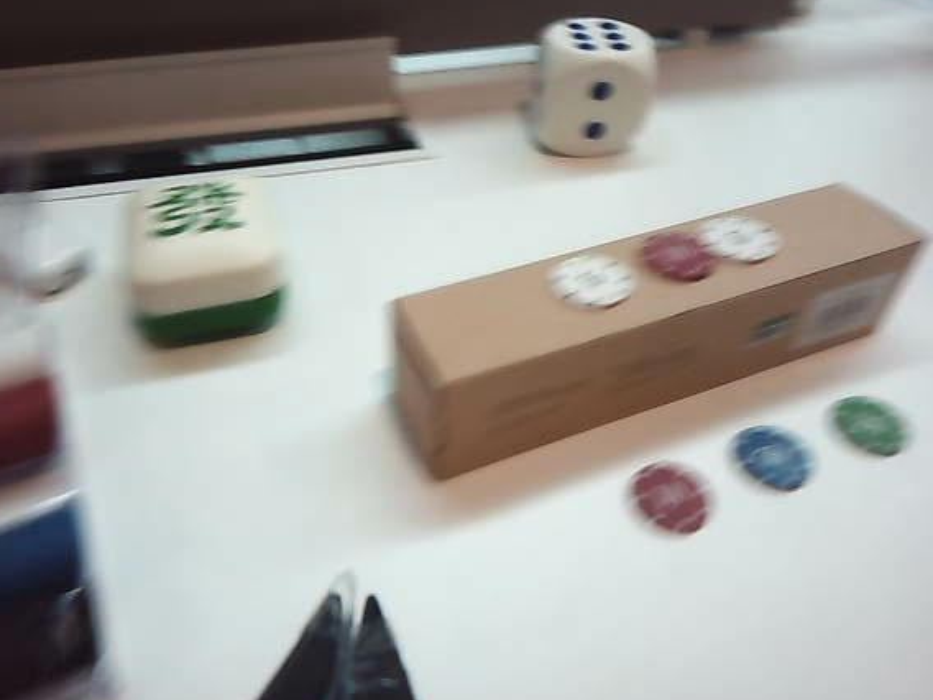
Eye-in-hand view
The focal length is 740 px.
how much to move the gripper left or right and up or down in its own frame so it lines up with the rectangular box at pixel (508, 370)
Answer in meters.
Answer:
right 0.046 meters, down 0.099 meters
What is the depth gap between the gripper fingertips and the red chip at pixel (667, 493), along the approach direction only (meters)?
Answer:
about 0.214 meters
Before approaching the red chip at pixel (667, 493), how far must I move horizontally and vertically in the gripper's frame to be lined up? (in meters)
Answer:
right 0.126 meters, down 0.167 meters
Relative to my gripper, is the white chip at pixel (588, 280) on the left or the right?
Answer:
right
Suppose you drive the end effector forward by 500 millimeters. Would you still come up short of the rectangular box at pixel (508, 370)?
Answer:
no
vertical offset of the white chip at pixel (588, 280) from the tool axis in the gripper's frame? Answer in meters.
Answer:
down 0.080 meters
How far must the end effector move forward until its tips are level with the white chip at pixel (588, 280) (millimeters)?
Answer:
about 273 millimeters
